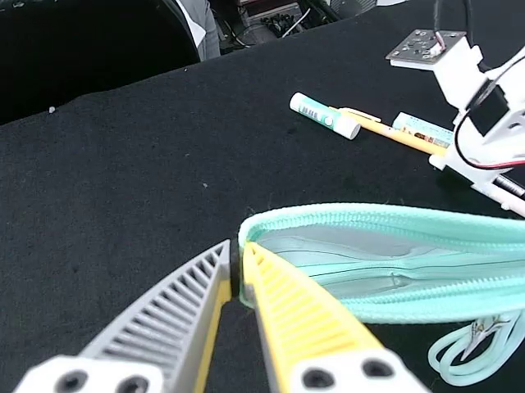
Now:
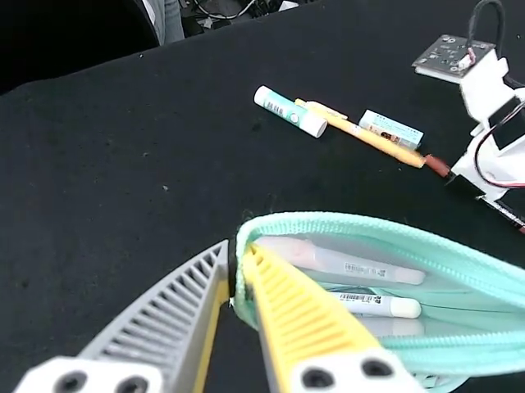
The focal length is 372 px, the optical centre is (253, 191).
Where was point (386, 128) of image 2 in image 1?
[420, 129]
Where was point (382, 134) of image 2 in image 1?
[416, 135]
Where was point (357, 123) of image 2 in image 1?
[390, 125]
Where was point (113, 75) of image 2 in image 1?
[161, 86]
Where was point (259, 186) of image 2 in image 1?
[294, 183]
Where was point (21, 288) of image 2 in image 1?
[71, 274]
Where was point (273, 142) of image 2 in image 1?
[307, 143]
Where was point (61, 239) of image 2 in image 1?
[109, 230]
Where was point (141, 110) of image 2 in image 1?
[185, 116]
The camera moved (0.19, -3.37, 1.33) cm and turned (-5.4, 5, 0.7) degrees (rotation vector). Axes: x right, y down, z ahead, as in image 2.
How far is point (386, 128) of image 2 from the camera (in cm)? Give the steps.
Match in image 1: (420, 129)
Lens distortion: small
Corrected for the turn = (420, 129) rotated by (5.4, -5, -0.7) degrees = (384, 93)
Disparity in y = 93 - 128 = -35 px
Pixels from centre = 93 - 191 = -98 px
Depth = (focal length * move down - pixels from centre * move ahead) / disparity = (372 * (-3.37) - (-98) * 1.33) / (-35) = (-1253.64 - (-130.34)) / (-35) = -1123.3 / (-35) = 32.1 cm
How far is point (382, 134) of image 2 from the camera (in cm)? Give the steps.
Match in image 1: (416, 135)
Lens distortion: small
Corrected for the turn = (416, 135) rotated by (5.4, -5, -0.7) degrees = (380, 99)
Disparity in y = 99 - 134 = -35 px
Pixels from centre = 99 - 191 = -92 px
Depth = (focal length * move down - pixels from centre * move ahead) / disparity = (372 * (-3.37) - (-92) * 1.33) / (-35) = (-1253.64 - (-122.36)) / (-35) = -1131.28 / (-35) = 32.3 cm
